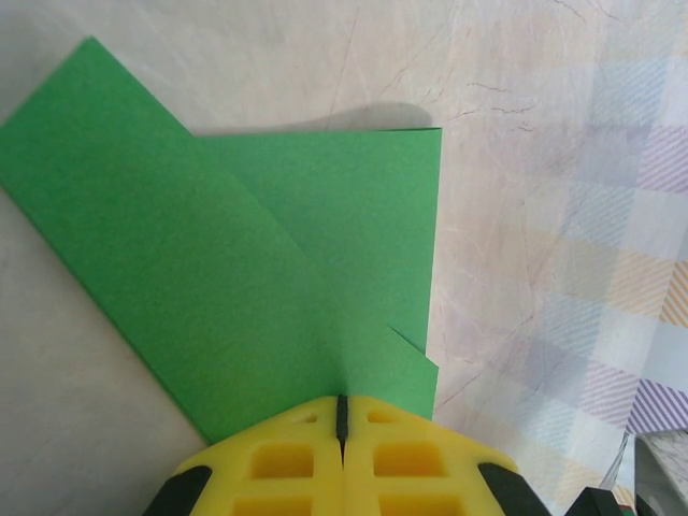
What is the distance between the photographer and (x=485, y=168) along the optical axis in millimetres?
118

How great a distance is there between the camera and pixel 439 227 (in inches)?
4.24

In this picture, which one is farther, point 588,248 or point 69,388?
point 588,248

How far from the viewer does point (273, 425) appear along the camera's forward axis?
75mm

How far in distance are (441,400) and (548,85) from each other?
0.107m

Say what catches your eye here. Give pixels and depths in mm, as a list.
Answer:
- paper [269,247]: 69 mm

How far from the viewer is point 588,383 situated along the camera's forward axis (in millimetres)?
303

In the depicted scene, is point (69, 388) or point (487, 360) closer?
point (69, 388)

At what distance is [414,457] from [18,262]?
0.064 metres

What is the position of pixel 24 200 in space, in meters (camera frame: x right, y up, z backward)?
(-0.034, 0.006, -0.046)

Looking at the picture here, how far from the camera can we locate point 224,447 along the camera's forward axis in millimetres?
68

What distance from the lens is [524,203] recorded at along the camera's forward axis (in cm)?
14.3

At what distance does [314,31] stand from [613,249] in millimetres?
259

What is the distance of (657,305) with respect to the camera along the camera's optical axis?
49.3cm

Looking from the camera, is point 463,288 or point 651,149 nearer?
point 463,288

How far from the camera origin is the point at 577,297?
22.3cm

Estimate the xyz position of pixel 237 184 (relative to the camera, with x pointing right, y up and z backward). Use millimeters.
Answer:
(-15, 11, -63)
